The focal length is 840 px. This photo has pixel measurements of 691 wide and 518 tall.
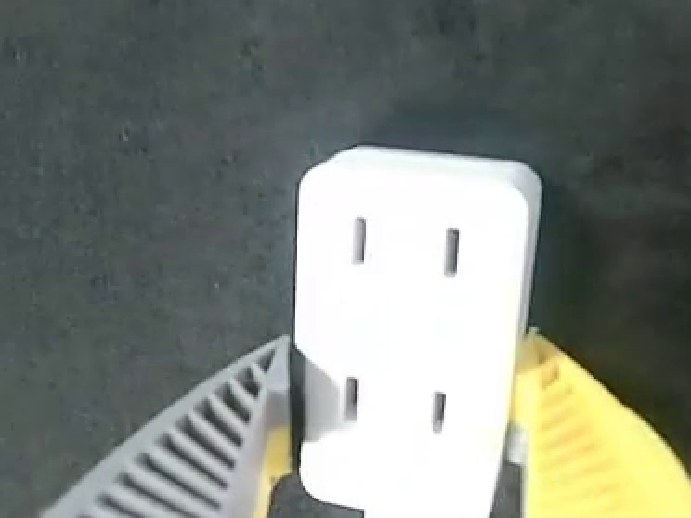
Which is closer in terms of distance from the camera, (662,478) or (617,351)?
(662,478)

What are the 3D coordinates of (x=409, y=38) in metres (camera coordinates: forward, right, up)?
(0.133, 0.010, 0.035)

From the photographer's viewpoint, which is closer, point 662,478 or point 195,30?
point 662,478

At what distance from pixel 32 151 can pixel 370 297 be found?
0.082m

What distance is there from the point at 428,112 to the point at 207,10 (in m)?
0.042

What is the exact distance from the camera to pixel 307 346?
0.125 meters

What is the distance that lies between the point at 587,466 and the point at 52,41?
119 millimetres

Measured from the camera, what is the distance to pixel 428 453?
0.124 metres

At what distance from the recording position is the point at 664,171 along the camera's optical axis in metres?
0.126

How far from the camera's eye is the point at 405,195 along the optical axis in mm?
118

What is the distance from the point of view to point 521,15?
0.414 feet

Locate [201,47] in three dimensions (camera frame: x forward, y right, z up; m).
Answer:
(0.146, -0.025, 0.037)

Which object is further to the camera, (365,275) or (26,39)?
(26,39)

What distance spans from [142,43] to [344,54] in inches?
1.50

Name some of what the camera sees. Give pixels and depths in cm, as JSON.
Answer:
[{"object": "white outlet socket block", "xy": [415, 329], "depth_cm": 12.0}]

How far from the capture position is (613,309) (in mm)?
134

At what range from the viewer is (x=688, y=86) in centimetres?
12.1

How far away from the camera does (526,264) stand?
121 millimetres
